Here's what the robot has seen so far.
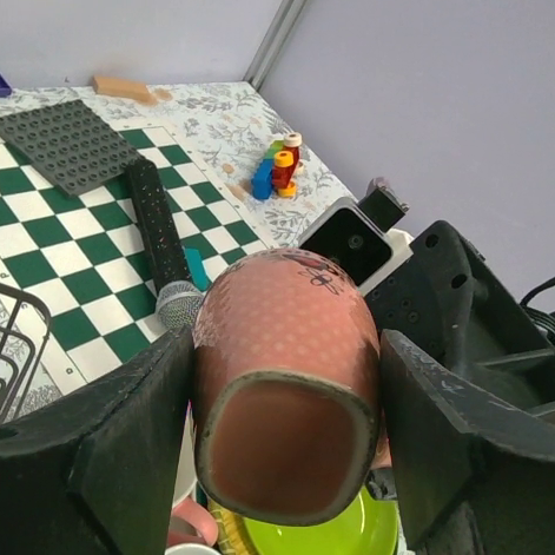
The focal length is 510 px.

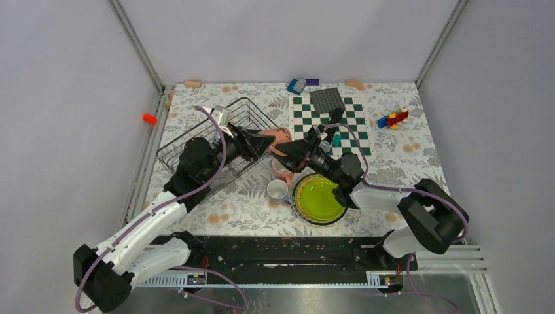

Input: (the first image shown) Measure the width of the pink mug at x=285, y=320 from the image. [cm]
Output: 4.8
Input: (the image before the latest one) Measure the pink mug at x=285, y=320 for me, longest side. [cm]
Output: 8.2
